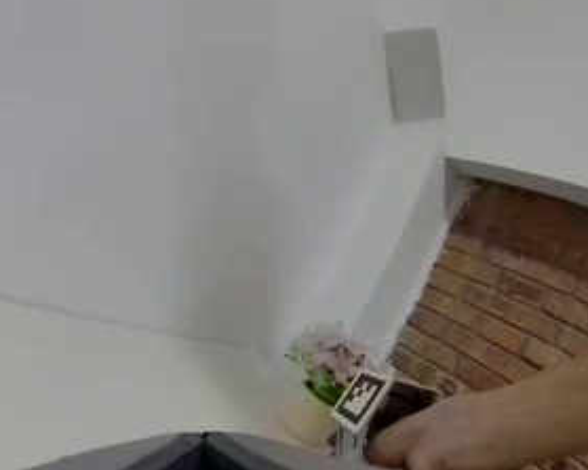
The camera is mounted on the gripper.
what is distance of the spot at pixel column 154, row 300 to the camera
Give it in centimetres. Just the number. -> 58.0
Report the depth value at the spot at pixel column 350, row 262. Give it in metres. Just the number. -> 0.865
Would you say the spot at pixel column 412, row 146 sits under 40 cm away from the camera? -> No.
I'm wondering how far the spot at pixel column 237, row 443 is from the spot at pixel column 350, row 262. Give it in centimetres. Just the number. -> 79.8
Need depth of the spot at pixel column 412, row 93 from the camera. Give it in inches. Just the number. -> 33.8
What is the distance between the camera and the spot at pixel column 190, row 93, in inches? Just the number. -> 20.9
